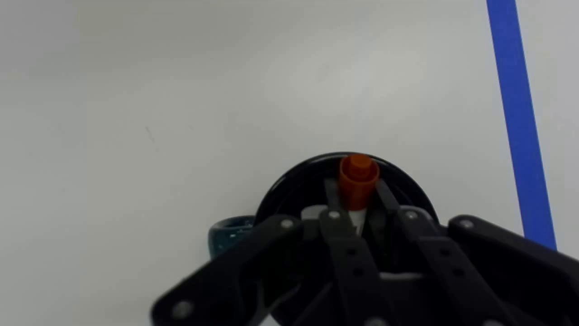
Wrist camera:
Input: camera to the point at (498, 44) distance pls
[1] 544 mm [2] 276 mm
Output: 2
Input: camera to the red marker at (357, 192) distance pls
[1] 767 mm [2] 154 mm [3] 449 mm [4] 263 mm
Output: 2
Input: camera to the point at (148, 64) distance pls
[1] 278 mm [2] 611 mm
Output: 1
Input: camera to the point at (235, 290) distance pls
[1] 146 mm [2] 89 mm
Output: 2
